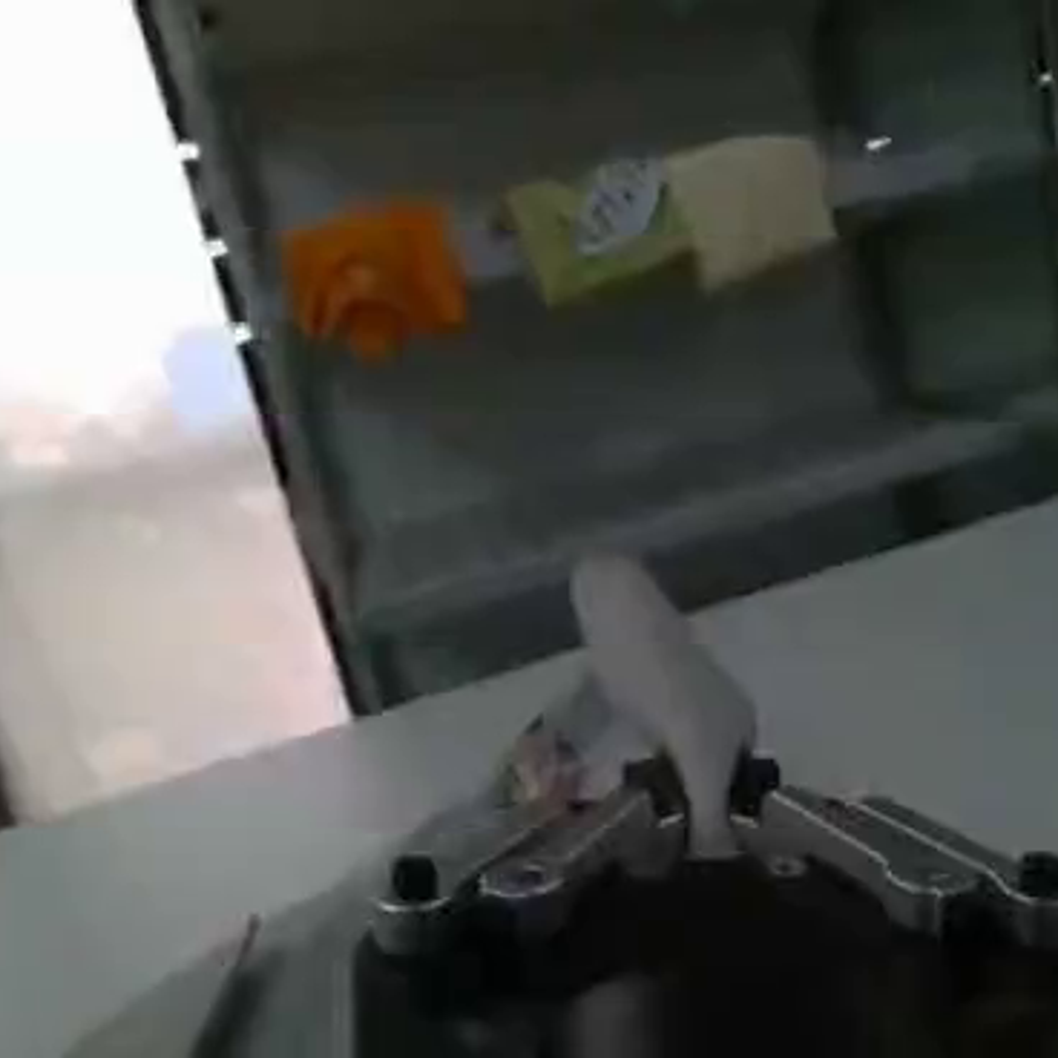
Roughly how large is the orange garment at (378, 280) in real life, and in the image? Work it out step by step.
Real span ≈ 18.5 cm
Endpoints: (290, 309), (455, 256)
Apparent span = √((455 - 290)² + (309 - 256)²) = 173 px
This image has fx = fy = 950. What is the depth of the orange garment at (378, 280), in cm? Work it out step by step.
Depth = focal length × real span / apparent span = 950 × 18.5 / 173 = 101.6 cm
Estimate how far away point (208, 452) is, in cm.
157.9
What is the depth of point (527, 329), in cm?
144.9
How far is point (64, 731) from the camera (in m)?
1.62
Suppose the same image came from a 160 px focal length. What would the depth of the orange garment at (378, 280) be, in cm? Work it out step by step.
Depth = focal length × real span / apparent span = 160 × 18.5 / 173 = 17.1 cm
